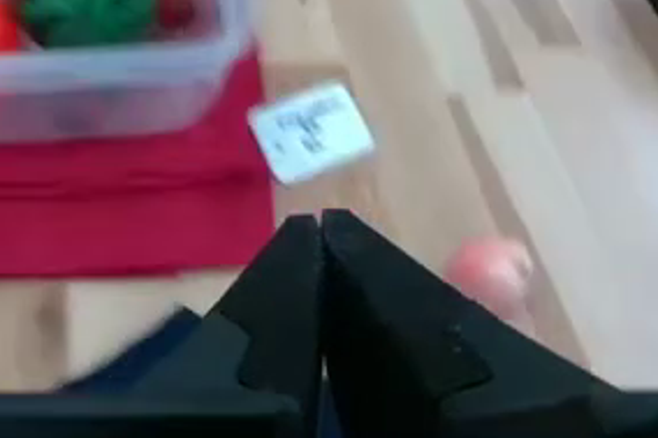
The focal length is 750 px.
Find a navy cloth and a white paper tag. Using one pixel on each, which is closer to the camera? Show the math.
Navy cloth: pixel (137, 353), depth ≈ 27.2 cm
White paper tag: pixel (309, 128), depth ≈ 34.2 cm
Comparison: 27.2 < 34.2
Closer: navy cloth
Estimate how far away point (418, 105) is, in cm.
36.4
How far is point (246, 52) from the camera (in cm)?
36.9
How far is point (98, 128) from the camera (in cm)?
31.8
